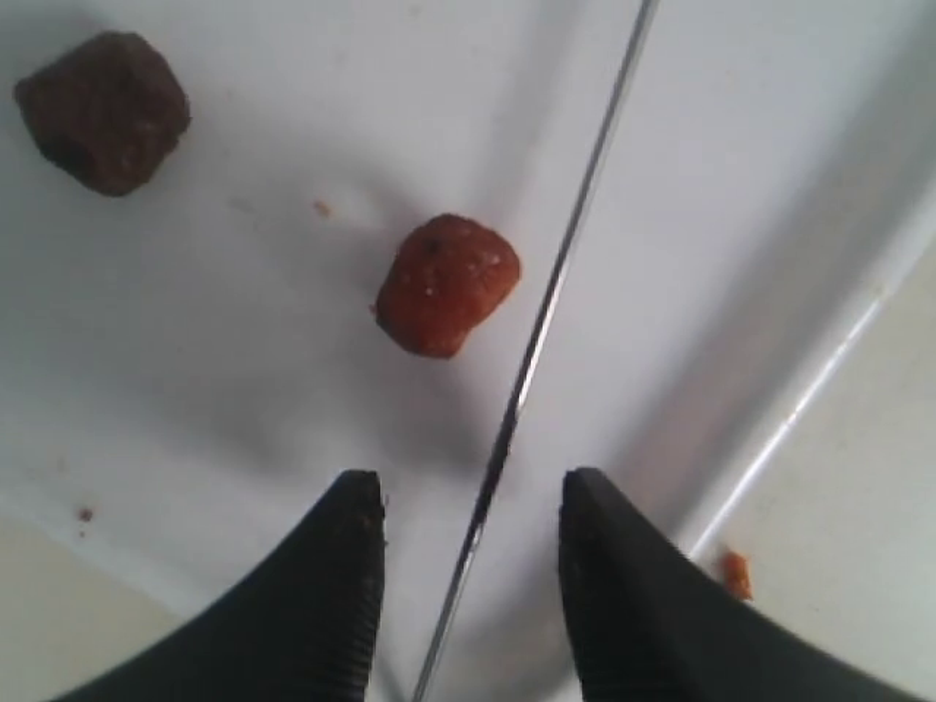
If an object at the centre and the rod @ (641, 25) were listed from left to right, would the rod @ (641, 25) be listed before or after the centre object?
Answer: After
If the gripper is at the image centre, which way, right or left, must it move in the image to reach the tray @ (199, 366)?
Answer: Left
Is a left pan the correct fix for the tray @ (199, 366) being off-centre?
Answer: Yes
